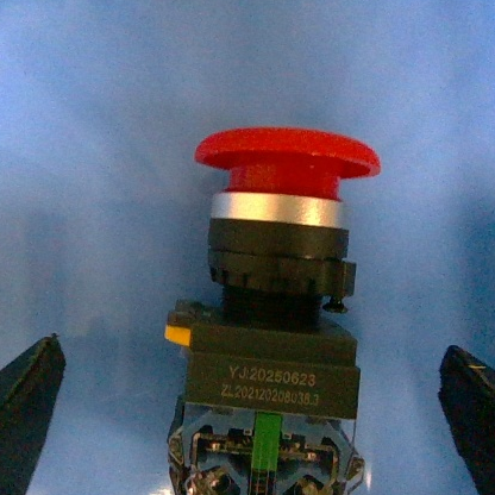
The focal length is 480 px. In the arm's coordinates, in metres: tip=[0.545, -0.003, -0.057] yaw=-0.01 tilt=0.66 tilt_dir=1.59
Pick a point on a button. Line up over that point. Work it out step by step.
Button: at (279, 330)
Spot straight below the gripper: (242, 341)
Error right in the image ≈ 0.005 m
Error up in the image ≈ 0.003 m
Image right, in the arm's axes = (cos(yaw), sin(yaw)) = (cos(-0.01), sin(-0.01)) = (1.000, -0.010)
Image up, in the arm's axes = (-sin(yaw), cos(yaw)) = (0.010, 1.000)
Move = error right × image right + error up × image up = 0.005 × (1.000, -0.010) + 0.003 × (0.010, 1.000) = (0.005, 0.003) m
Goal = tip + move = (0.545, -0.003) + (0.005, 0.003) = (0.550, 0.000) m
Length of the move = √(0.005² + 0.003²) = 0.006 m
Already lined up (within 0.02 m)? 0.006 < 0.02, so yes
